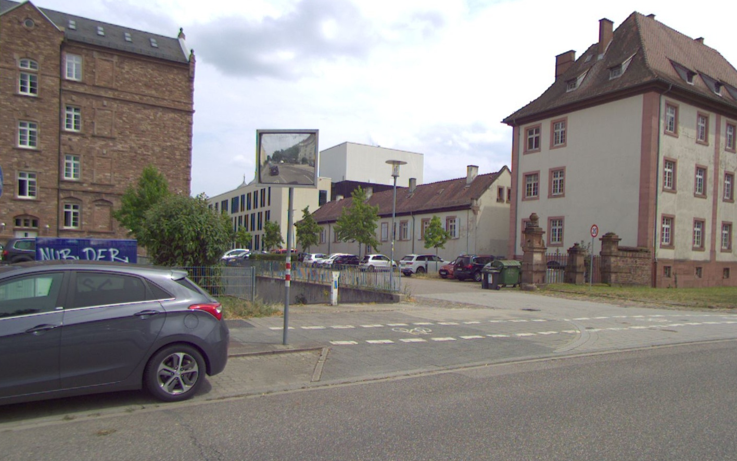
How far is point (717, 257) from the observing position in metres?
35.6

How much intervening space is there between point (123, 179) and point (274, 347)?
134 ft

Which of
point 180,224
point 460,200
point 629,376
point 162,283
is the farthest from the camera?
point 460,200

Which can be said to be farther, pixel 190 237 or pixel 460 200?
pixel 460 200

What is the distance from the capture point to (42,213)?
40.1 meters

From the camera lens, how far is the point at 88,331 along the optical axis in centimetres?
502

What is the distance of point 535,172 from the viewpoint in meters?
37.6

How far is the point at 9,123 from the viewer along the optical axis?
39172 millimetres

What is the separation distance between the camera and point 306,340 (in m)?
8.65

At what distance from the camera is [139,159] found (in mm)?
44309

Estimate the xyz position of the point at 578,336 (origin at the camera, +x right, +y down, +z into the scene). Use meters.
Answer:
(4.19, 2.04, 10.15)

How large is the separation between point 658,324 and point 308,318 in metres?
8.28

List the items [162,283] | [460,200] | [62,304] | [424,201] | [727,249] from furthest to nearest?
[424,201] → [460,200] → [727,249] → [162,283] → [62,304]

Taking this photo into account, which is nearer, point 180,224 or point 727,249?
point 180,224

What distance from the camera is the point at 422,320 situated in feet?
38.5

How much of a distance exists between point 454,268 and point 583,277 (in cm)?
865

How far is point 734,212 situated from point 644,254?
12229 mm

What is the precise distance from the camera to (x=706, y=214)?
3474 cm

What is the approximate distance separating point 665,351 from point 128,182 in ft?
120

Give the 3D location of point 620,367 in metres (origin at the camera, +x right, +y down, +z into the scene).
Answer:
(3.73, 1.94, 7.49)

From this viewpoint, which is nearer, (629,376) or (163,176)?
(629,376)

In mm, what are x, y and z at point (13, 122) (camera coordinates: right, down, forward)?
(-27020, -7875, 39313)

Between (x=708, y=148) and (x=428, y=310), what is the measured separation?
30589mm
